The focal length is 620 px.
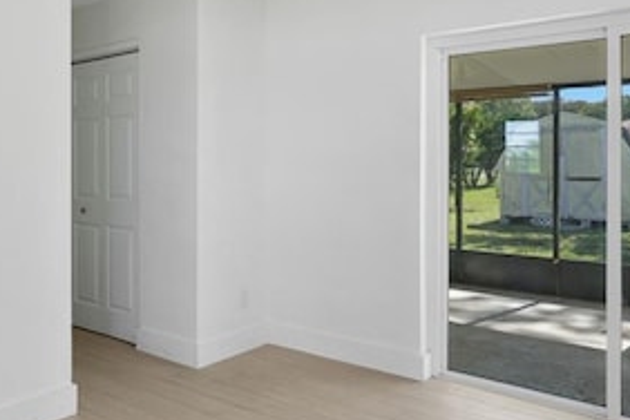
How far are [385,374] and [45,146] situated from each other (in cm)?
241

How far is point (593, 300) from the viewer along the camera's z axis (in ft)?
13.1

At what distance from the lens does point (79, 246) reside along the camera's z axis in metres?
4.61

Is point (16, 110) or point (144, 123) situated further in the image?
point (144, 123)

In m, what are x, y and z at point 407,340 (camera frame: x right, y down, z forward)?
(0.51, 0.76, 3.92)

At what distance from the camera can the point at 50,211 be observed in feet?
9.52

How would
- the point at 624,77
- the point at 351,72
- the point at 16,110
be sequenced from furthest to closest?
the point at 351,72 > the point at 624,77 > the point at 16,110

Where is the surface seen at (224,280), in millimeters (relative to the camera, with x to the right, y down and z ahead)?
(-621, 452, 4092)

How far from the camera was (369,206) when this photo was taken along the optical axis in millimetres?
3992

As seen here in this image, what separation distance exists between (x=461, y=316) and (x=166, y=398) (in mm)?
2314

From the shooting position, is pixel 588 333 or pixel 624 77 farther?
pixel 588 333

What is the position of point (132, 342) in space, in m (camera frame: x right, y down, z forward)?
(-1.30, 0.92, 4.29)

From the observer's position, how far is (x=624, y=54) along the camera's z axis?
335 centimetres

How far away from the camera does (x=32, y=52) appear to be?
2741mm

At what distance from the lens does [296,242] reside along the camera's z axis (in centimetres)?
429

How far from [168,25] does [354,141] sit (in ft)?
4.64

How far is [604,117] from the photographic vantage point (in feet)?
11.3

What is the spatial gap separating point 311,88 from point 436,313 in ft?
5.33

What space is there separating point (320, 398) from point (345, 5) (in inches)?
93.9

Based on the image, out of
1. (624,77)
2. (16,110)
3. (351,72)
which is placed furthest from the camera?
(351,72)

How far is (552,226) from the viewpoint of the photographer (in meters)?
3.88

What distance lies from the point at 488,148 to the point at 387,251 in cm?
92
